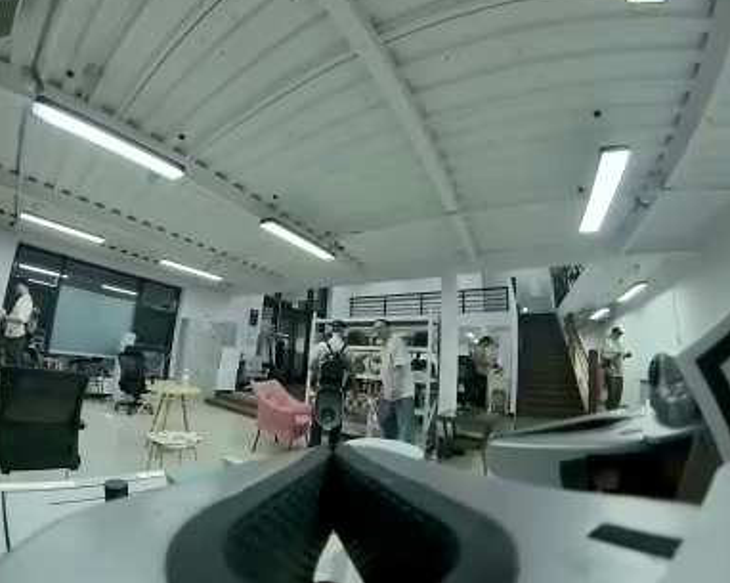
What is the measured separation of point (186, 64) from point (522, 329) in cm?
636.1

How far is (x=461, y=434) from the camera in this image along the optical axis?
11.333 feet

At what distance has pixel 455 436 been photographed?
3.438 m

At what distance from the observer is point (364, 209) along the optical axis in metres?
3.242

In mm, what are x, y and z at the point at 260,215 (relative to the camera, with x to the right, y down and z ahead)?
(-1163, -883, 3088)

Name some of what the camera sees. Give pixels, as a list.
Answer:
- table (48, 505)

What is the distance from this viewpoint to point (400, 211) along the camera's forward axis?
10.688 feet

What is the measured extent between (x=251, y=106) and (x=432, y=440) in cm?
423.3

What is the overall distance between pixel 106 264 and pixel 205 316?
82.87 inches

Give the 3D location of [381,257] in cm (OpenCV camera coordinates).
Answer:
(25.9, -54.0, 453.3)

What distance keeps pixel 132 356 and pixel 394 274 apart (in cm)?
470.7

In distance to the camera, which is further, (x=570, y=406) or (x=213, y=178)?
(x=570, y=406)

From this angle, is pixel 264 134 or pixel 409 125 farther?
pixel 264 134

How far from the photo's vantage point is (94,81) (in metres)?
1.276

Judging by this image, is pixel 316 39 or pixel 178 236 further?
pixel 178 236

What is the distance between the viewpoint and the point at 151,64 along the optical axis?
1309mm

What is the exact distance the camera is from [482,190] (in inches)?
108.90

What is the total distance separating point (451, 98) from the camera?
1764 mm
